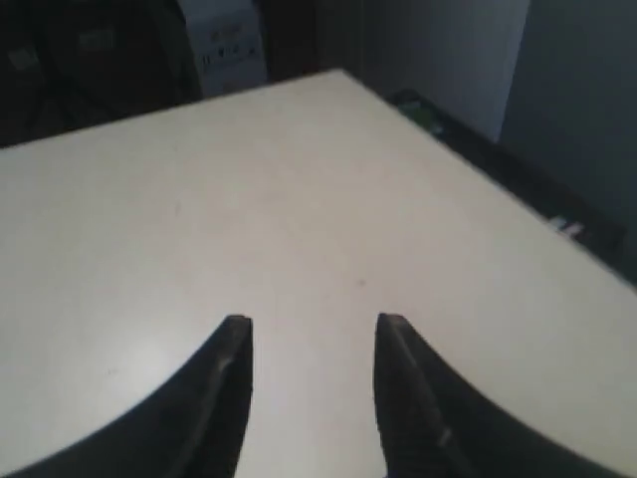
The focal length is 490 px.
Prompt: Length of the straight line joining the point at (519, 190) and the point at (280, 118)? Measure in centimetres. Number only.
Response: 41.5

Prompt: Please tell me whether the point at (519, 190) or the point at (216, 290) is farther from the camera.
Response: point at (519, 190)

Prompt: Range to the point at (457, 94)? Measure in centimetres. Number only.
Response: 109.6

Prompt: In this picture, how far from the camera is the point at (280, 118)? Measure in centimetres. Number only.
Response: 63.3

Prompt: Let me know the depth of the point at (420, 42). Measure in centimetres. Number only.
Response: 118.9

Prompt: Which has more distance from the camera: the point at (555, 65) or the point at (545, 343)?
Response: point at (555, 65)

